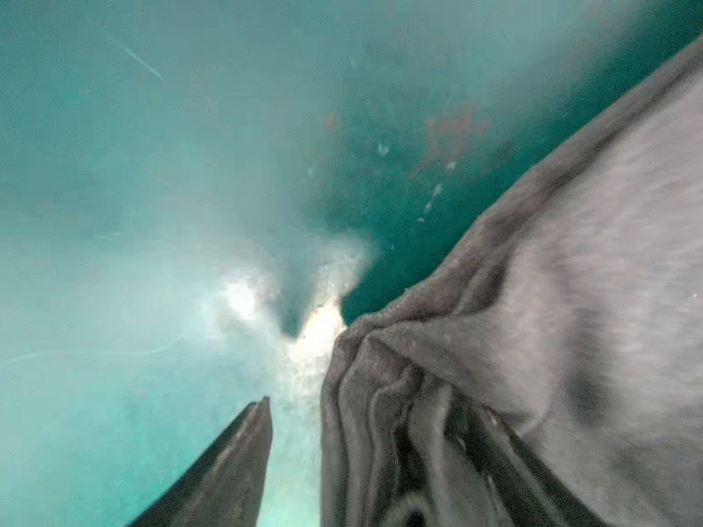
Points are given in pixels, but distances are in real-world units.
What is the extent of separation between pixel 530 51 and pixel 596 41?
17 millimetres

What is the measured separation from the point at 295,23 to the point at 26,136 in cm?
8.7

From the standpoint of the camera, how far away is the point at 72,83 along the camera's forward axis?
0.088m

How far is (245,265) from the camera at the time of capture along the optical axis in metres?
0.106

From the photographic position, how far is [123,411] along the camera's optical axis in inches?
5.33

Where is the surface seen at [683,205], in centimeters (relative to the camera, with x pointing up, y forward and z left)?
(1.5, 7.4, -9.0)

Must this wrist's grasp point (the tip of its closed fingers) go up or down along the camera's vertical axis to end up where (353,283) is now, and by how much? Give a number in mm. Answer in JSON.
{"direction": "up", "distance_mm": 42}

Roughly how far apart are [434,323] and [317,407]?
6.7cm

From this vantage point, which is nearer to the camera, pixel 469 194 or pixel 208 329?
pixel 469 194

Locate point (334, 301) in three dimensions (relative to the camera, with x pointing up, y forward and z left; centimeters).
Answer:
(-1.3, 10.9, 0.6)

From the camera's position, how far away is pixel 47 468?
15.2 cm

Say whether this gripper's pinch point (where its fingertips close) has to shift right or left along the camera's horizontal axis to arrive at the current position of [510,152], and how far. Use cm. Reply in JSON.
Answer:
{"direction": "right", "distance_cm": 4.2}

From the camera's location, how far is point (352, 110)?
0.085m

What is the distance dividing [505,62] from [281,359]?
4.72 inches

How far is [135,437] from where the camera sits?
14.1 cm

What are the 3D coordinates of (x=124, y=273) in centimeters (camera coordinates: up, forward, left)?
(-0.3, 11.0, 8.0)

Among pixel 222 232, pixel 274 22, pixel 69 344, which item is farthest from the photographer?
pixel 69 344

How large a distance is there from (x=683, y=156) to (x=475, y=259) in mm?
58

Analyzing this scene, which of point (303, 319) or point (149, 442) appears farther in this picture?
point (149, 442)

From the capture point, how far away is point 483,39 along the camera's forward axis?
0.076 m

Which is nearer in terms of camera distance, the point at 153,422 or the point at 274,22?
the point at 274,22

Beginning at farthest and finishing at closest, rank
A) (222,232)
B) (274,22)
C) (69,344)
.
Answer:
(69,344)
(222,232)
(274,22)

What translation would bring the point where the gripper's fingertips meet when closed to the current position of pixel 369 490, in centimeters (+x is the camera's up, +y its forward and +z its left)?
(-1.8, -0.2, 0.1)

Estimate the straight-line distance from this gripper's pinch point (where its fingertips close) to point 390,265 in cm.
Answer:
4.9

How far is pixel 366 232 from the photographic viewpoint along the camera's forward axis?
9.8 cm

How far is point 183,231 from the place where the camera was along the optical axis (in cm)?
10.3

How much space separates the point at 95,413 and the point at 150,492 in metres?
0.052
